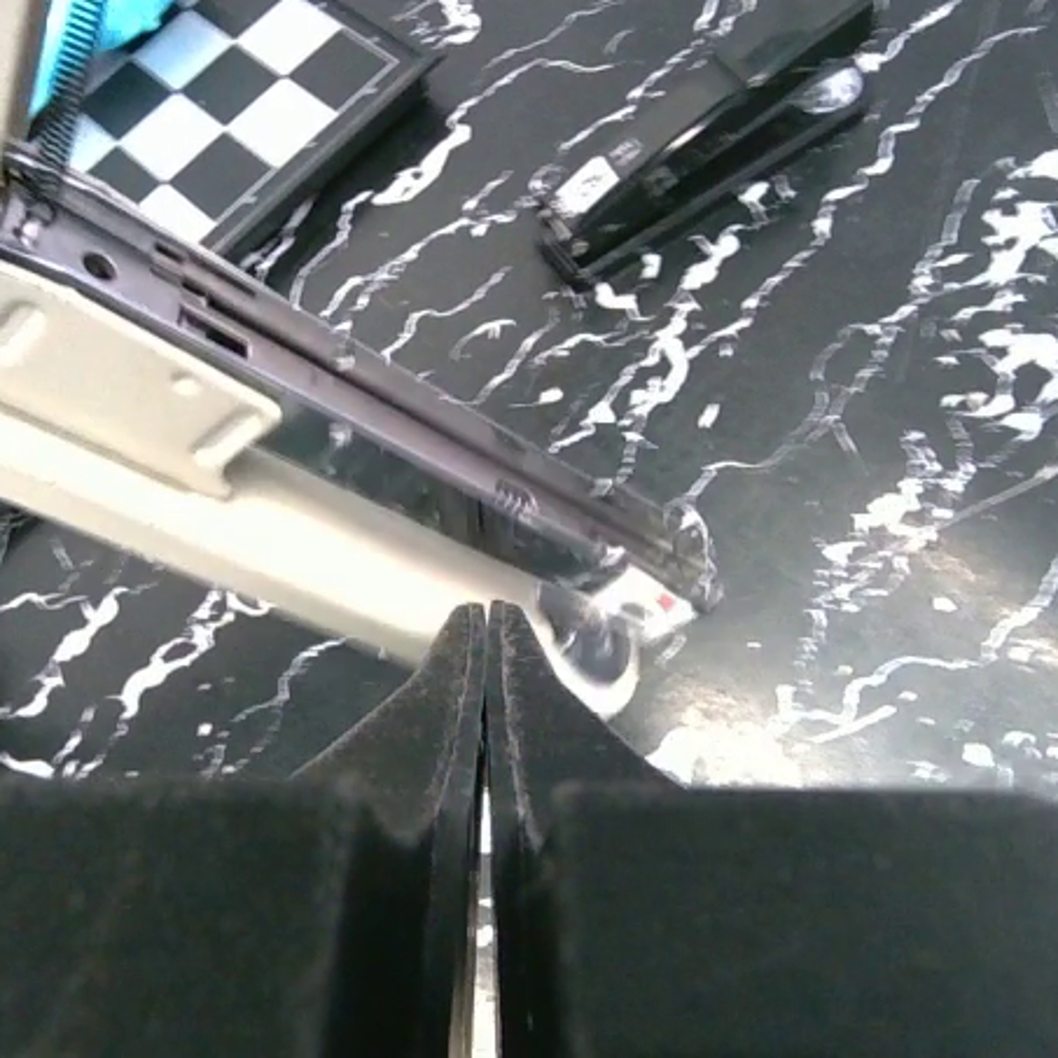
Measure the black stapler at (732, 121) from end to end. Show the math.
True span ≈ 14.8 cm
Edge pixels: (557, 270), (876, 0)
Span in the image = √((876 - 557)² + (270 - 0)²) = 418 px
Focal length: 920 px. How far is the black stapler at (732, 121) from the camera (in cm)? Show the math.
Distance = focal length × true span / span in the image = 920 × 14.8 / 418 = 32.6 cm
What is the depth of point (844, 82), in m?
0.371
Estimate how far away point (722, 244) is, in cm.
36.2
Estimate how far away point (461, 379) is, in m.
0.359
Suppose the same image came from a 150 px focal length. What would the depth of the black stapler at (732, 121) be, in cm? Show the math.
Distance = focal length × true span / span in the image = 150 × 14.8 / 418 = 5.3 cm
